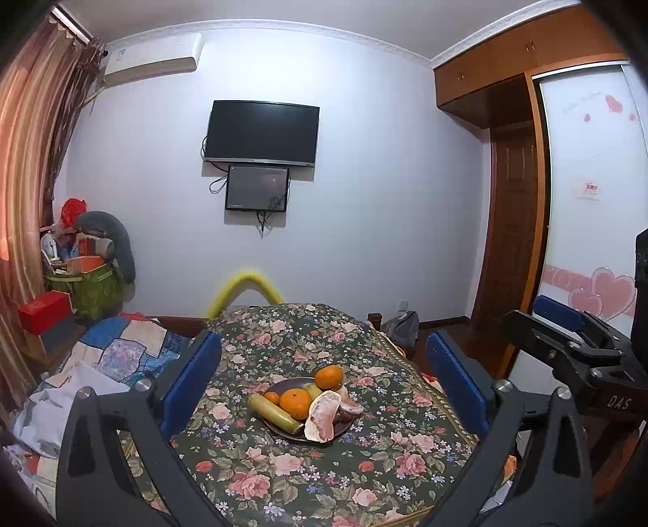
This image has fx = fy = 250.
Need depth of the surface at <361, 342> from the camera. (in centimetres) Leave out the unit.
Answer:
80.9
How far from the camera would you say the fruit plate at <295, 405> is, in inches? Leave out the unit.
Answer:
16.1
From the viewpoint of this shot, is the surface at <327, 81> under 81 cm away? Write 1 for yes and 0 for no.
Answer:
0
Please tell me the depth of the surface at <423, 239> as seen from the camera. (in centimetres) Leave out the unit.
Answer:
197.1
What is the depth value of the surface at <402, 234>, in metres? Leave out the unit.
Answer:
1.907
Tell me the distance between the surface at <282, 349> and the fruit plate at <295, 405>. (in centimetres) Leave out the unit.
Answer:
33.1
